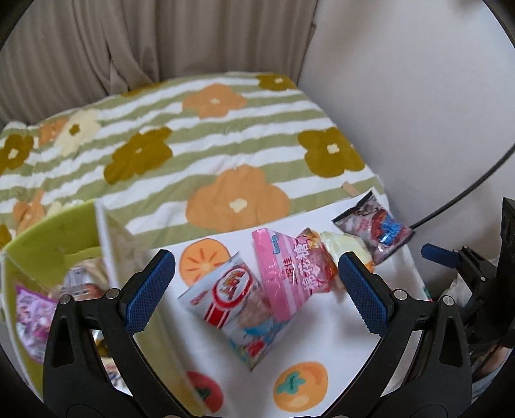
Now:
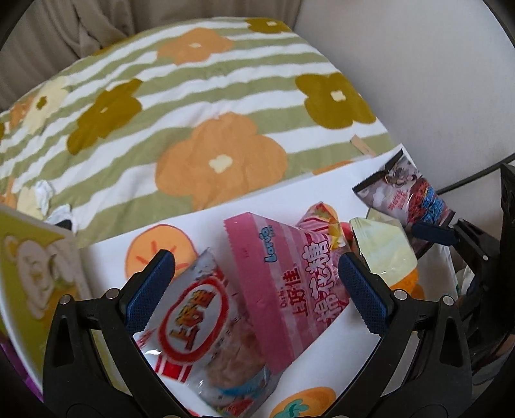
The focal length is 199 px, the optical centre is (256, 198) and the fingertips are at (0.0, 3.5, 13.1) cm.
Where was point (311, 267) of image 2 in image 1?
[298, 256]
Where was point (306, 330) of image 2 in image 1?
[297, 294]
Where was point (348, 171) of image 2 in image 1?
[331, 208]
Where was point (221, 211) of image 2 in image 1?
[243, 232]
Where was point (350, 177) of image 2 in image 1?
[332, 212]
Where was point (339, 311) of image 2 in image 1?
[317, 286]
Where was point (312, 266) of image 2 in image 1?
[299, 256]
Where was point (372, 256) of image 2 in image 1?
[334, 253]
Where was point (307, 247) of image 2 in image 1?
[296, 246]
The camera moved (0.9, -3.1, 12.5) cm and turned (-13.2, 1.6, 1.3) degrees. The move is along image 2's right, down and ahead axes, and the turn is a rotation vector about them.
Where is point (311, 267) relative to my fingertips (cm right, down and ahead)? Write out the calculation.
Same point in image 1: (298, 256)
Lens distortion: small
Corrected for the turn = (298, 256) rotated by (13.2, -1.6, -1.3) degrees = (291, 208)
Shift in y = 208 - 267 = -59 px
Pixels from centre = 208 - 198 = 10 px
Depth = (focal length * move down - pixels from centre * move ahead) / shift = (199 * (-3.1) - 10 * 12.5) / (-59) = (-616.9 - 125) / (-59) = -741.9 / (-59) = 12.6 cm
Right of the camera ≈ 3.7 cm
Down from the camera ≈ 4.7 cm
From the fingertips = (right, down, depth) - fingertips = (3.7, 4.7, 12.6) - (0.0, 3.5, 13.1) = (3.7, 1.2, -0.5) cm
Between the fingers? maybe
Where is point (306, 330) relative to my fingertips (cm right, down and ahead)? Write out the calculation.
Same point in image 1: (297, 294)
Lens distortion: too large to triangulate
Estimated depth ≈ 11.7 cm
Right of the camera ≈ 3.6 cm
Down from the camera ≈ 9.6 cm
From the fingertips = (right, down, depth) - fingertips = (3.6, 9.6, 11.7) - (0.0, 3.5, 13.1) = (3.6, 6.1, -1.4) cm
Between the fingers? no
